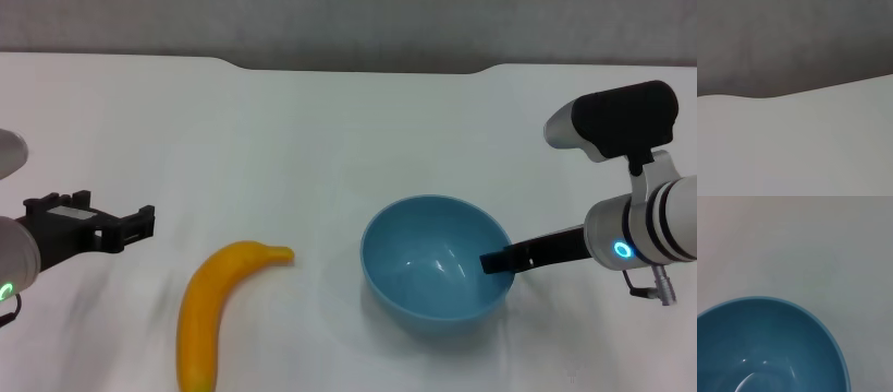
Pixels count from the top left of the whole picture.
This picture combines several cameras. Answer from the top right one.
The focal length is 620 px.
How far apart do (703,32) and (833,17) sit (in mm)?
112

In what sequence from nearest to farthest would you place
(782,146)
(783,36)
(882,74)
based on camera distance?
(782,146) → (783,36) → (882,74)

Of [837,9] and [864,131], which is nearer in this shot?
[864,131]

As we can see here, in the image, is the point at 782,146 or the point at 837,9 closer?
the point at 782,146

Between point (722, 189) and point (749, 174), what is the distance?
0.024m

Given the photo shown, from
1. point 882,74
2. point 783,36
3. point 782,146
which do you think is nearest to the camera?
point 782,146

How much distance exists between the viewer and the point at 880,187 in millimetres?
421

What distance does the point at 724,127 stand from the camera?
480 mm

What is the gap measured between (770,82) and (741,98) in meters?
0.040

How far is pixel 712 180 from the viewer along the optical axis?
1.405 ft

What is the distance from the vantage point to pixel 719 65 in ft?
1.678

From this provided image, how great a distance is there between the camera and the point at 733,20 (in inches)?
19.48

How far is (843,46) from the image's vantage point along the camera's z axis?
1.795ft

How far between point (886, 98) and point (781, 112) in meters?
0.087

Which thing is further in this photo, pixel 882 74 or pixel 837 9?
pixel 882 74

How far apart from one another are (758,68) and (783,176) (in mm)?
127

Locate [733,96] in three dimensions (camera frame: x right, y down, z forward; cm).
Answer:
(-5.3, -0.2, 53.4)

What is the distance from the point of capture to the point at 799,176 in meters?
0.432

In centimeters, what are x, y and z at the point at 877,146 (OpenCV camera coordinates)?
(6.0, 3.6, 45.9)

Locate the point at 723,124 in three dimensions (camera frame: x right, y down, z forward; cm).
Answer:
(-5.6, 2.1, 48.2)

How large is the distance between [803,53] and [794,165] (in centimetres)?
12.8

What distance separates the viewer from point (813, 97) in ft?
1.677

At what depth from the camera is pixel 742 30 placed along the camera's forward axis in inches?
19.78
